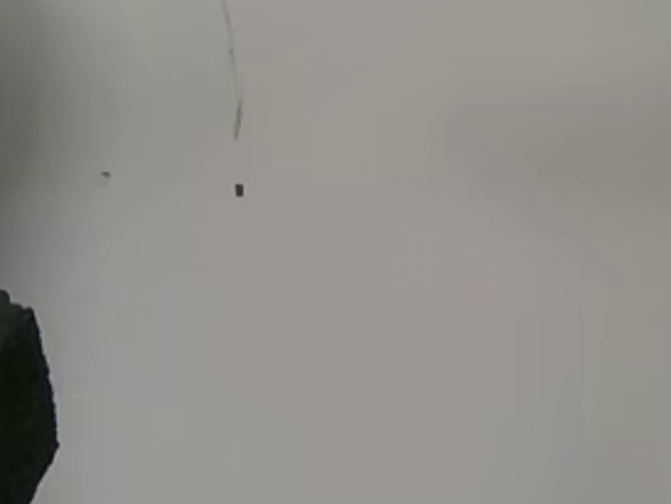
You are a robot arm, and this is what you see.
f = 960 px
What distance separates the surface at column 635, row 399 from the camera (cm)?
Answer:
I'd estimate 41.9 centimetres.
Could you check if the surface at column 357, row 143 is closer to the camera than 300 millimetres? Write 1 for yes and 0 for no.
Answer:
0
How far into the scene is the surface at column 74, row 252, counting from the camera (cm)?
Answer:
Around 42.8 centimetres.
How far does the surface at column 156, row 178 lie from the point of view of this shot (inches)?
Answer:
The depth is 17.4 inches.
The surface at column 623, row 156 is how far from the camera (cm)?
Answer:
Somewhere near 46.1 centimetres.
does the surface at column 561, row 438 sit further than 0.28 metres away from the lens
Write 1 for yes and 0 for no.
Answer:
1
